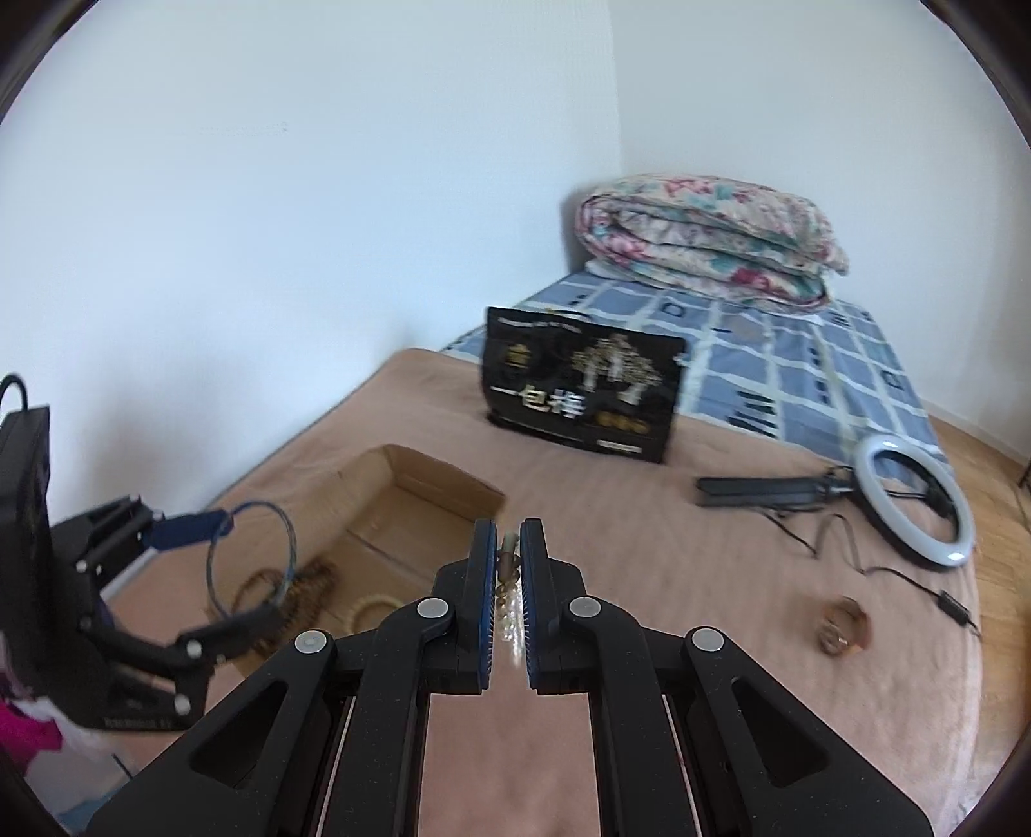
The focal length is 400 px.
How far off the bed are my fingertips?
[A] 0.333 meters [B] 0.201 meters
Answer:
B
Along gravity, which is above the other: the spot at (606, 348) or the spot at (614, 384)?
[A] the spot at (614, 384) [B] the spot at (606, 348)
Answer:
B
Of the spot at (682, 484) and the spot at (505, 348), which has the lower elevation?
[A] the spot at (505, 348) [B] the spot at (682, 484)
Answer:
B
